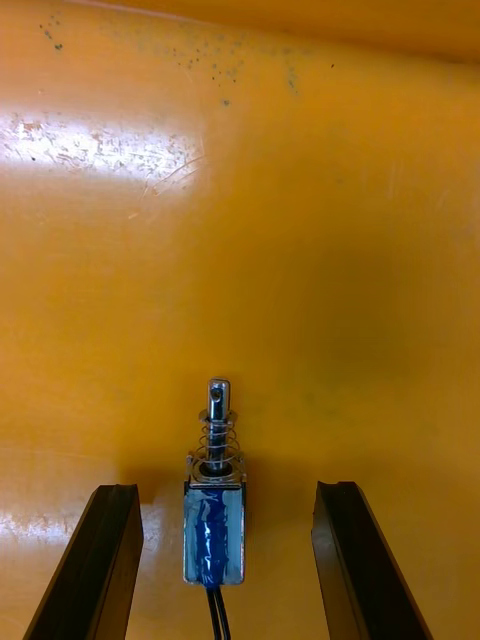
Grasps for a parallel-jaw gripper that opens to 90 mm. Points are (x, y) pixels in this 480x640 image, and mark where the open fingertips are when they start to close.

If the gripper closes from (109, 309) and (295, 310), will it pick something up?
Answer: No

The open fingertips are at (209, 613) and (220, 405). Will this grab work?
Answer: No

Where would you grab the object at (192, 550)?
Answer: [[142, 473], [285, 475]]

